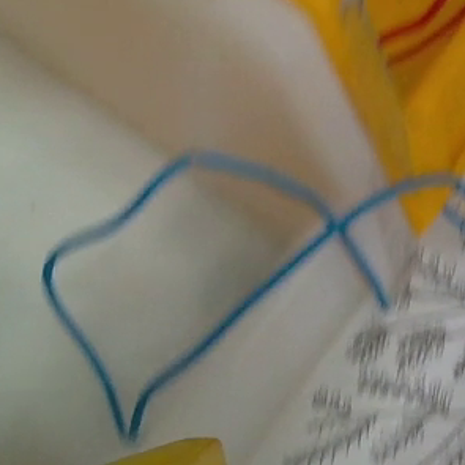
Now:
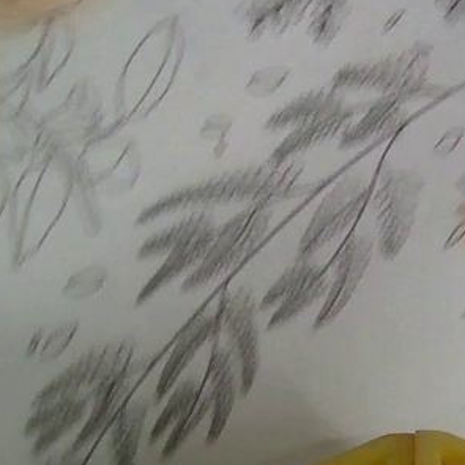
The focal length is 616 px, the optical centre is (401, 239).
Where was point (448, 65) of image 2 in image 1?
out of view
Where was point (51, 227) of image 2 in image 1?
out of view
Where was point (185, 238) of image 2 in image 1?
out of view
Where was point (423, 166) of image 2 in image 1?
out of view
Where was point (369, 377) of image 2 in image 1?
out of view
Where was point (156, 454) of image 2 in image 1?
out of view
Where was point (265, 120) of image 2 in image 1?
out of view
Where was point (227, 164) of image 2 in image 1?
out of view
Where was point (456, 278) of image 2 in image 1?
out of view
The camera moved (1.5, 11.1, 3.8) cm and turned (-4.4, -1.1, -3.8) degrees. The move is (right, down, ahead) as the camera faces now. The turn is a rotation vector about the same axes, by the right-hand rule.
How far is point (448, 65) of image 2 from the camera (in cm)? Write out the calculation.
Same point in image 1: out of view, so can't triangulate
Depth by eye ≈ 12.6 cm
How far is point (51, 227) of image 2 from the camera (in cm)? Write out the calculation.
Same point in image 1: out of view, so can't triangulate
Depth by eye ≈ 10.1 cm
